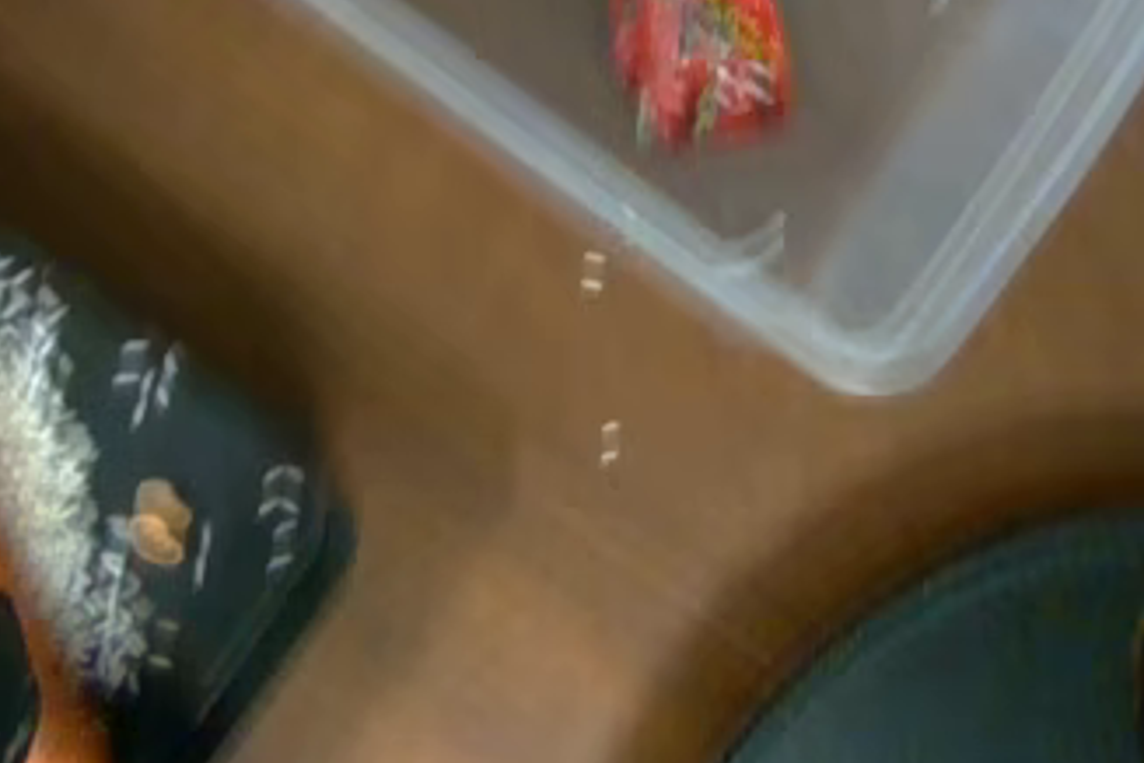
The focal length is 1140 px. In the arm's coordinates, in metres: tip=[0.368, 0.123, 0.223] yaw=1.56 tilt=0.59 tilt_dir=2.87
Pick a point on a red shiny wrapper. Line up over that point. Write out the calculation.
Red shiny wrapper: pixel (701, 43)
Where the gripper would land: (448, 451)
Gap right in the picture ~ 0.072 m
Gap up in the picture ~ 0.121 m
Picture right, in the arm's axes = (cos(yaw), sin(yaw)) = (cos(1.56), sin(1.56)) = (0.011, 1.000)
Picture up, in the arm's axes = (-sin(yaw), cos(yaw)) = (-1.000, 0.011)
Move = gap right * picture right + gap up * picture up = 0.072 * (0.011, 1.000) + 0.121 * (-1.000, 0.011) = (-0.120, 0.073) m
New position = tip + move = (0.368, 0.123) + (-0.120, 0.073) = (0.248, 0.196) m
Length of the move = sqrt((-0.120)**2 + 0.073**2) = 0.140 m
Lined up before moving (within 0.02 m)? 0.140 >= 0.02, so no
